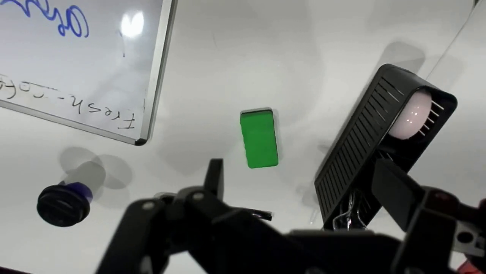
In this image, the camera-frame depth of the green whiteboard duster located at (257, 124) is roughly 46.0 cm.
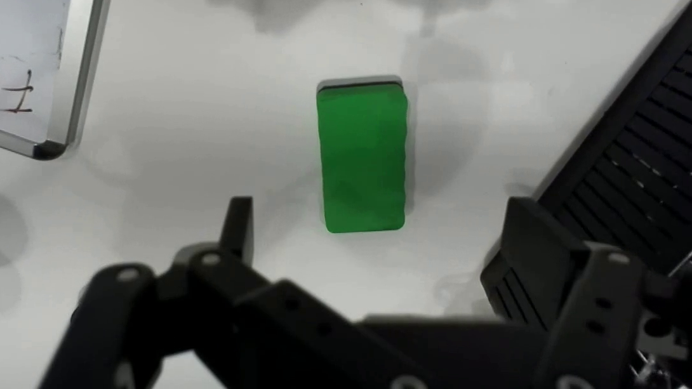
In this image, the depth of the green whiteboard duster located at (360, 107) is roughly 28.4 cm.
